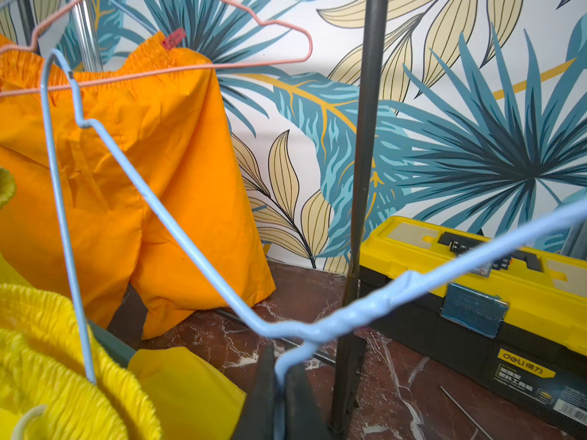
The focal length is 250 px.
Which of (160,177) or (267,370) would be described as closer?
(267,370)

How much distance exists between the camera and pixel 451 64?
0.516 metres

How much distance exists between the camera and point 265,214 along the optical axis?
0.711m

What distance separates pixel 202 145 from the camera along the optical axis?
1.404ft

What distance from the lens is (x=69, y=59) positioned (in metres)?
0.622

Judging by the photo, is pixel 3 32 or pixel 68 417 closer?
pixel 68 417

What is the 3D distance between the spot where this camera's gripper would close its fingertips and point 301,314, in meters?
0.456

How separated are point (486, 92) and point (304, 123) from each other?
0.371 m

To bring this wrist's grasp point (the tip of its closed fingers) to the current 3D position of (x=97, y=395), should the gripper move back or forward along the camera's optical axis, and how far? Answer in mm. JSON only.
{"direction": "forward", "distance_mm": 40}

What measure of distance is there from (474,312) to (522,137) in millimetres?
376

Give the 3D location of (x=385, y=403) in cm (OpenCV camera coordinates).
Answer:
(13.3, 25.1, 37.6)

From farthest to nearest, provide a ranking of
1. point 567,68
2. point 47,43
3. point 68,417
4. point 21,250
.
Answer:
point 47,43 → point 567,68 → point 21,250 → point 68,417

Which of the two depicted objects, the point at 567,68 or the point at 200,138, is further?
the point at 567,68

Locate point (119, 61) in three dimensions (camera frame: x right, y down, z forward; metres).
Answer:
(-0.500, -0.424, 0.668)

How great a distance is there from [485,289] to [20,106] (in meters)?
0.692

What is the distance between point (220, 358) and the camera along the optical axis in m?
0.422

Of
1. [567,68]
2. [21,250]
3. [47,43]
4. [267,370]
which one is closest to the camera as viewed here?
[267,370]

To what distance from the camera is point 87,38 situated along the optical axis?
2.094 feet

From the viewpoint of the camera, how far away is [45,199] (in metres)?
0.384

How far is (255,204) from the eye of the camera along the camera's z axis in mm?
710

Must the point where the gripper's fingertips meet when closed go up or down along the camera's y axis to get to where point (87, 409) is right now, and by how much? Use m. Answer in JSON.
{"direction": "down", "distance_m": 0.050}

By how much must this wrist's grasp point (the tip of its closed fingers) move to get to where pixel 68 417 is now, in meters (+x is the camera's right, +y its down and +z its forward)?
(-0.121, 0.054, 0.036)

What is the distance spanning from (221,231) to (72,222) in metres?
0.257

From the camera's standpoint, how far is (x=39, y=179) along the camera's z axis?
1.226 feet

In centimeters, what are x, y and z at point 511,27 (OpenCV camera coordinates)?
(39.8, -33.0, 47.8)

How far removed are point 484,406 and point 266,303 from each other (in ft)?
1.266

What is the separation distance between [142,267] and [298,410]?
49.3 cm
